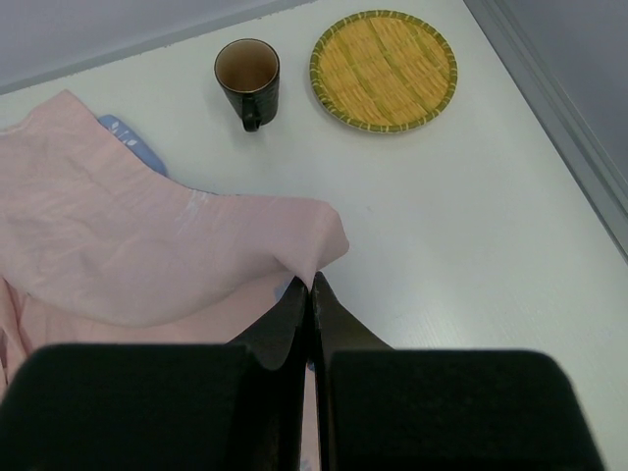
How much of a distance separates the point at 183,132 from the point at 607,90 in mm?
518

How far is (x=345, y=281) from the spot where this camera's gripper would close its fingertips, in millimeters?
262

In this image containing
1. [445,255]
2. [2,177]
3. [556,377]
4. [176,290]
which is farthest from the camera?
[2,177]

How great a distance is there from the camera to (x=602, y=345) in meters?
0.39

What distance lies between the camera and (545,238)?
0.42 metres

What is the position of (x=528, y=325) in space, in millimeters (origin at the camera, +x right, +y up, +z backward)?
(219, -93, -392)

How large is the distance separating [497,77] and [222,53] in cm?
33.8

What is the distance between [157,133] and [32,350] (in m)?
0.27

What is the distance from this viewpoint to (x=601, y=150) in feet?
1.54

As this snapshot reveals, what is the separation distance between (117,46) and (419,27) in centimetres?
39.6

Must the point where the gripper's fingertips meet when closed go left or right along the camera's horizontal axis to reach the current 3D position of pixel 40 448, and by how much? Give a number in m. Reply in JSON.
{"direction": "left", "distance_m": 0.018}

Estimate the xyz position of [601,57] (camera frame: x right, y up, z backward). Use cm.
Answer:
(34.2, 21.3, -45.6)

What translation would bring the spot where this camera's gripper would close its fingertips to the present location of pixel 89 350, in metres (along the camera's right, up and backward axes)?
(-0.017, 0.008, 0.115)

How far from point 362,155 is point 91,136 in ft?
1.07

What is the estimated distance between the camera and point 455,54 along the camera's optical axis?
493 mm

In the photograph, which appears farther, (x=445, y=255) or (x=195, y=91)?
(x=195, y=91)

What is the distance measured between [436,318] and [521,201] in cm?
16.9

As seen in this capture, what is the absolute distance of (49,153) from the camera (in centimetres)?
45.6

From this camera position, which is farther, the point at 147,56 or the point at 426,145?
the point at 147,56

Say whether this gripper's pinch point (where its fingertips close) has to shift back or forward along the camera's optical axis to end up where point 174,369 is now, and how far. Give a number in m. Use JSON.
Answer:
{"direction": "back", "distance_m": 0.117}

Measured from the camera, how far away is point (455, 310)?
39.7 cm

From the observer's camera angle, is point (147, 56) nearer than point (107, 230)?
No

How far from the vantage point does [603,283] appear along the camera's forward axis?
1.326 ft

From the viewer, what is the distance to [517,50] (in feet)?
1.67

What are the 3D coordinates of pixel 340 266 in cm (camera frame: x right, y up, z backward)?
(2.6, -3.3, -41.2)

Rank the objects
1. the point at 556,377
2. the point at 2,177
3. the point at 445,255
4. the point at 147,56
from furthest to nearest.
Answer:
the point at 147,56 > the point at 2,177 > the point at 445,255 > the point at 556,377

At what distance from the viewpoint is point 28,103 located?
0.48m
